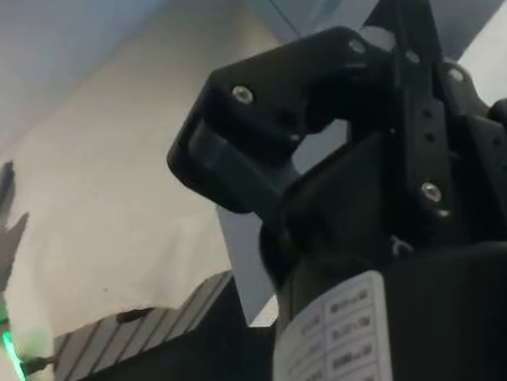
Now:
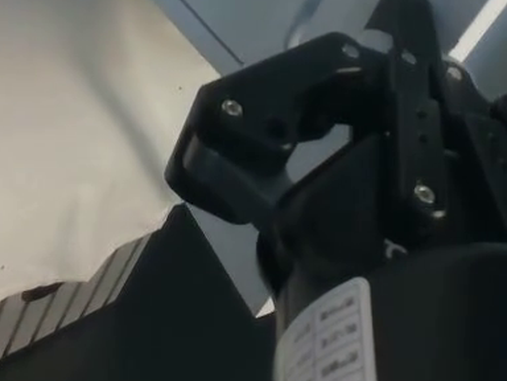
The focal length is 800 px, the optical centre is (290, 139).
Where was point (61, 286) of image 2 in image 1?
[152, 311]
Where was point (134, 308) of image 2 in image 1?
[212, 339]
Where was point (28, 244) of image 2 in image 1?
[131, 269]
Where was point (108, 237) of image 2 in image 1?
[201, 268]
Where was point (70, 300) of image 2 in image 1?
[156, 325]
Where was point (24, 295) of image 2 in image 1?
[118, 317]
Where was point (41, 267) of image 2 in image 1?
[139, 292]
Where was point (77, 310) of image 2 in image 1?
[160, 334]
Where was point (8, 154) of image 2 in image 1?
[130, 185]
